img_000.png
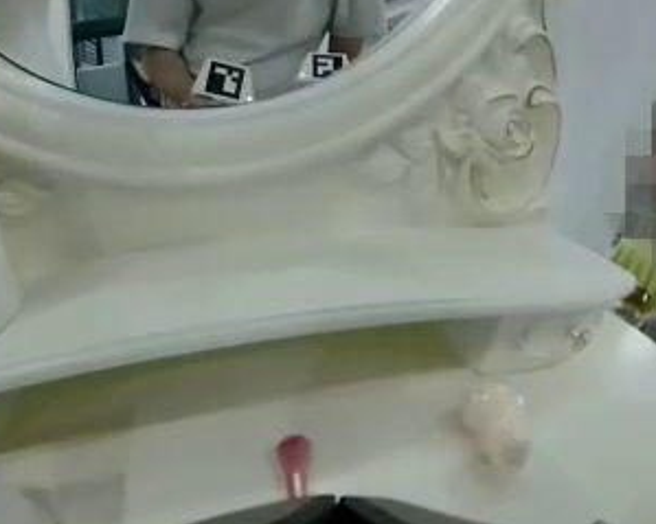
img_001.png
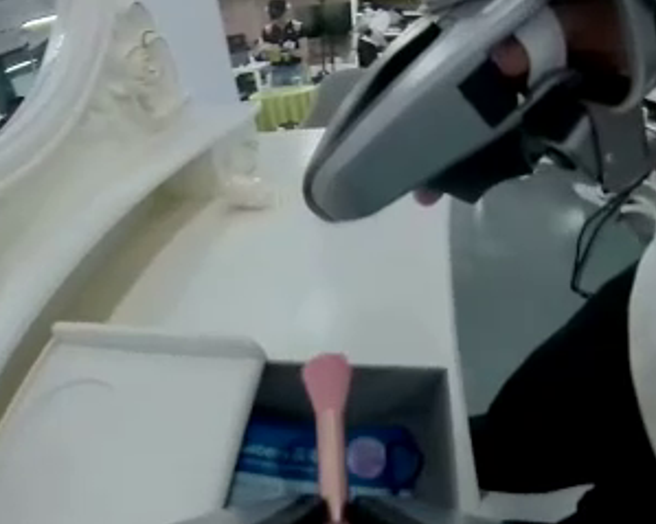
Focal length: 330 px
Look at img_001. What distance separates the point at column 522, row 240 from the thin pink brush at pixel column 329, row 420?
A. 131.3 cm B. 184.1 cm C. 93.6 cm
B
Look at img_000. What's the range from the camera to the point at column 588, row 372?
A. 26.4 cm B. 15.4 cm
A
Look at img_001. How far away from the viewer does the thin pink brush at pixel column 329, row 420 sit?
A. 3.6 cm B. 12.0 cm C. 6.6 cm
B
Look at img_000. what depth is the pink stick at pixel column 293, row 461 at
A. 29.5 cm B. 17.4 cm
B
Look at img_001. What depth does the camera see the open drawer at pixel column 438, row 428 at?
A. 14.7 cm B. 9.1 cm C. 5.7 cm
A
